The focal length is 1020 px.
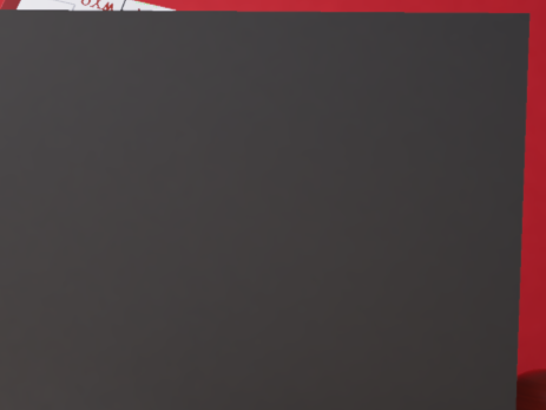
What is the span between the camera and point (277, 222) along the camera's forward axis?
0.33m

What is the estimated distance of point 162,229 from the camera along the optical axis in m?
0.34

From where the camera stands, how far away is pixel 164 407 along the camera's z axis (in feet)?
1.11

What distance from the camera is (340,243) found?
1.090ft

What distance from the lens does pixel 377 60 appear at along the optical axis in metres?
0.33

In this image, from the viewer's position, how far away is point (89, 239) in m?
0.34

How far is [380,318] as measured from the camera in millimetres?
333

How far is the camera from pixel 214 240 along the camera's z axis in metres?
0.33

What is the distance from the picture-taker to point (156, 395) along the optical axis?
338mm
